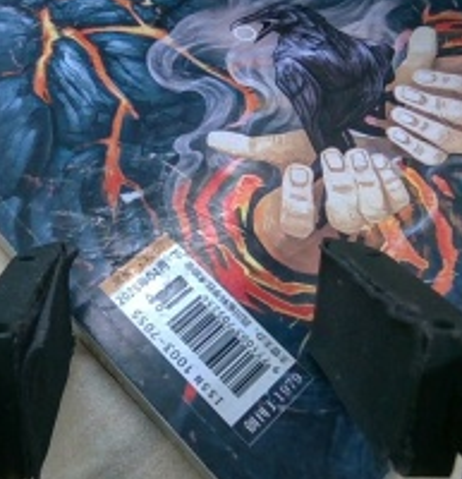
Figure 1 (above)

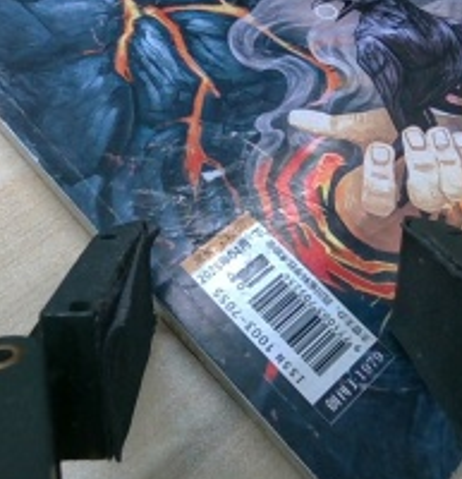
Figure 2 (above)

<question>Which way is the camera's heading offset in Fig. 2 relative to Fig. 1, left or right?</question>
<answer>Left</answer>
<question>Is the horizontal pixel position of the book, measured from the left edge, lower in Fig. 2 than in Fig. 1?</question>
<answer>No</answer>
